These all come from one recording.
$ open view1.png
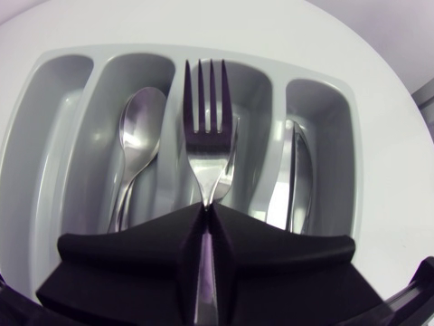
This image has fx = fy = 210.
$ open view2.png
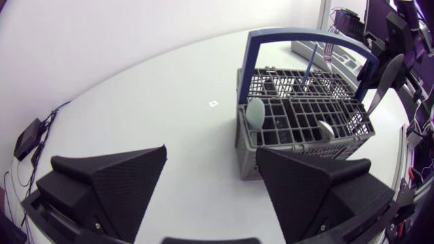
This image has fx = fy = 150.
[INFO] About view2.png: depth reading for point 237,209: 20.2 cm
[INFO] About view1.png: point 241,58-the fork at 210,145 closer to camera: the fork at 210,145
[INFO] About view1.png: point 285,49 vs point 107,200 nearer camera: point 107,200
